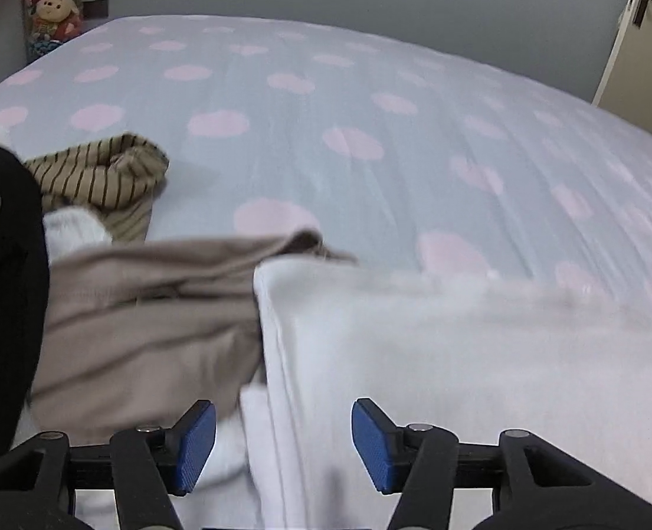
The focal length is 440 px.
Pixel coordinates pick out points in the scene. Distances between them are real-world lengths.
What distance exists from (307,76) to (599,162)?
0.539 meters

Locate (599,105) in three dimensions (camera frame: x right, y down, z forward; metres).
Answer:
(1.263, -0.749, 1.628)

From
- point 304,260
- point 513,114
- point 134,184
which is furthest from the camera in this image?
point 513,114

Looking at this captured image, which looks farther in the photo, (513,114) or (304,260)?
(513,114)

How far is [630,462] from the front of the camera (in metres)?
0.239

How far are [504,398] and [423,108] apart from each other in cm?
48.5

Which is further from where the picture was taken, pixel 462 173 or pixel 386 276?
pixel 462 173

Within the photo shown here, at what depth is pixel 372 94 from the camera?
0.621m

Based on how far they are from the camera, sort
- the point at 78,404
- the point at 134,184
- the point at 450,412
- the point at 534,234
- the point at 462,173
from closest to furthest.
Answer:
the point at 78,404
the point at 450,412
the point at 134,184
the point at 534,234
the point at 462,173

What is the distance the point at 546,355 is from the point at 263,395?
0.708ft

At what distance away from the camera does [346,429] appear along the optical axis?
231 mm

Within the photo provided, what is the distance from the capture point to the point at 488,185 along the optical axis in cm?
48.2

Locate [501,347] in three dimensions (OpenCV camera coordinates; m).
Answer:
(0.129, 0.058, 0.297)

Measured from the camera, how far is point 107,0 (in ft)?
4.924

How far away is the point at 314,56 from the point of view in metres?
0.727

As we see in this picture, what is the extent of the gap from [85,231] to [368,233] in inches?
8.76

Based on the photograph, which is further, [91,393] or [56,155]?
[56,155]

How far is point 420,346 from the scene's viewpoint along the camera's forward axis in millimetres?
283

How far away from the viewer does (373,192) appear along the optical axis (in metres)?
0.413

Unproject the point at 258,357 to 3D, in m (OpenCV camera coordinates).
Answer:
(-0.040, 0.055, 0.253)

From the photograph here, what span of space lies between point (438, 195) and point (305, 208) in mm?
148

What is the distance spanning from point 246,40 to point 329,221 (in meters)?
0.578

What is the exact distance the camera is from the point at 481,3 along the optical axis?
1507 millimetres
